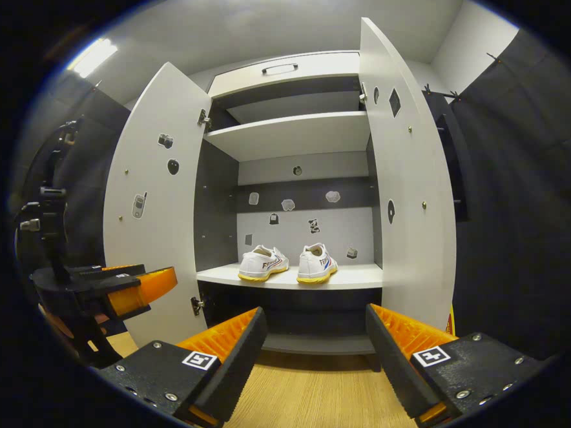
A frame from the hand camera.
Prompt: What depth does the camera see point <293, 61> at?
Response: From where the picture was taken, point <293, 61> is about 49.5 cm away.

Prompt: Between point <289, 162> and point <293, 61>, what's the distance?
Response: Going straight from point <289, 162> to point <293, 61> covers 42.7 cm.

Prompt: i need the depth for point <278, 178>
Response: Relative to the camera, point <278, 178> sits at a depth of 76.6 cm.

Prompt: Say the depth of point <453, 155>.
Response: The scene depth at point <453, 155> is 71.3 cm.

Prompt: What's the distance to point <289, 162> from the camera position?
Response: The scene depth at point <289, 162> is 76.2 cm.

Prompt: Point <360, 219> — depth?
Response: The picture puts point <360, 219> at a depth of 67.3 cm.

